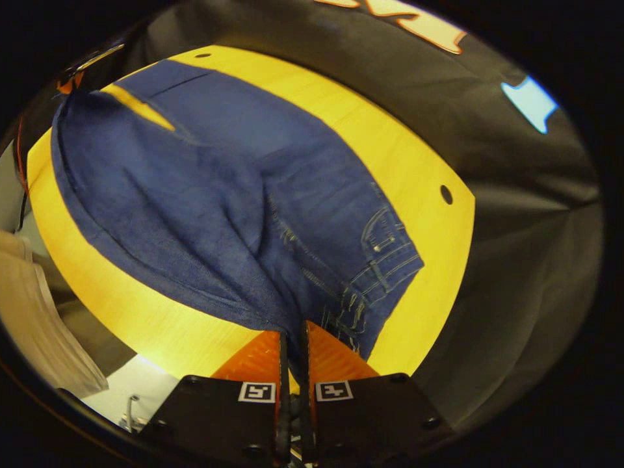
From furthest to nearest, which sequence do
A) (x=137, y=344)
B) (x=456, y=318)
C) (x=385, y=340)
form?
(x=456, y=318) → (x=385, y=340) → (x=137, y=344)

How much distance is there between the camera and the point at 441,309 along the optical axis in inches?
13.03

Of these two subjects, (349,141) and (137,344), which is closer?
(137,344)

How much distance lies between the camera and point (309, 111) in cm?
35.9

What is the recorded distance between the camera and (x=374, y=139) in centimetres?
38.6

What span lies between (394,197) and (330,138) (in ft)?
0.541

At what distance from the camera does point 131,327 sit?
162 millimetres

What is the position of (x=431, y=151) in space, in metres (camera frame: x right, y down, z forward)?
(0.329, -0.253, 0.453)

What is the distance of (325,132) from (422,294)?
0.367 m

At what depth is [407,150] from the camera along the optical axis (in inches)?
16.18

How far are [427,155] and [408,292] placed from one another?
1.262 feet

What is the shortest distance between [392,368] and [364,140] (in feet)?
1.609

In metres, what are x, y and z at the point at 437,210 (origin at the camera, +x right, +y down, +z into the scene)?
(0.272, -0.057, 0.387)

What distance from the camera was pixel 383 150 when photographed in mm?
383

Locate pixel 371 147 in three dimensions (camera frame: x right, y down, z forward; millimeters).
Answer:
(123, -197, 375)

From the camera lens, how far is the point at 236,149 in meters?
0.266

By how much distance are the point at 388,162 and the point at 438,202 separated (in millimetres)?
151

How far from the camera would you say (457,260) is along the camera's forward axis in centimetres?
37.8

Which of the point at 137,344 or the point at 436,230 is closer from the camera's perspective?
the point at 137,344

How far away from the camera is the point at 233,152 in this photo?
0.863 feet

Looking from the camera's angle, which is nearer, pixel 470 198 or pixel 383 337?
pixel 383 337

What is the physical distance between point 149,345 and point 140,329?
27 mm

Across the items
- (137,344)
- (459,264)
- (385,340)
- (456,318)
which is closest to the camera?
(137,344)
